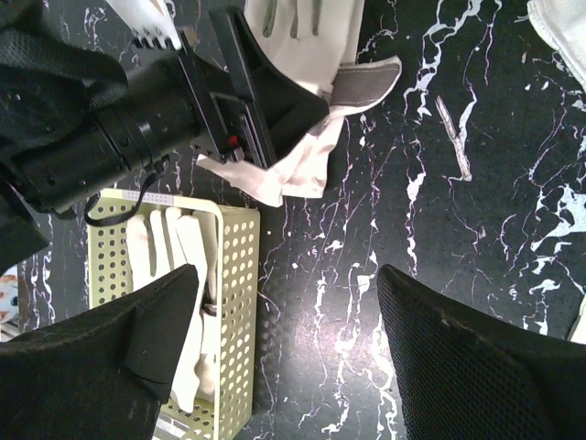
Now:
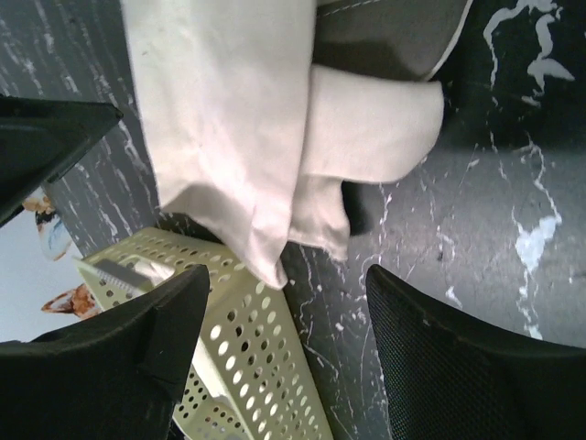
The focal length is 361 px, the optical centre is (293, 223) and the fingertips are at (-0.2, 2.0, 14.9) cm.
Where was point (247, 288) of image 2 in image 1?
[239, 218]
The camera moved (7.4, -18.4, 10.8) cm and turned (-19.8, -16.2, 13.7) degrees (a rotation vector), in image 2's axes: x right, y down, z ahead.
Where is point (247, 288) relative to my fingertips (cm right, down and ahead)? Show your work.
In image 1: (239, 218)
Lens distortion: small
Without the rotation = (239, 218) rotated by (19.8, 16.2, -13.7) degrees = (326, 89)
Disparity in y = 89 − 288 = -199 px
Pixels from centre = 89 − 223 = -134 px
Depth = (focal length × move down − pixels from centre × move ahead) / disparity = (361 × (-18.4) − (-134) × 10.8) / (-199) = (-6642.4 − (-1447.2)) / (-199) = -5195.2 / (-199) = 26.1 cm
Right of the camera = (x − centre x) × depth / focal length = (247 − 293) × 26.1 / 361 = -3.3 cm
Down from the camera = (y − centre y) × depth / focal length = (288 − 223) × 26.1 / 361 = 4.7 cm
From the fingertips = (right, down, depth) − fingertips = (-3.3, 4.7, 26.1) − (-0.2, 2.0, 14.9) = (-3.1, 2.7, 11.2) cm
Is that point where the fingertips would close? no
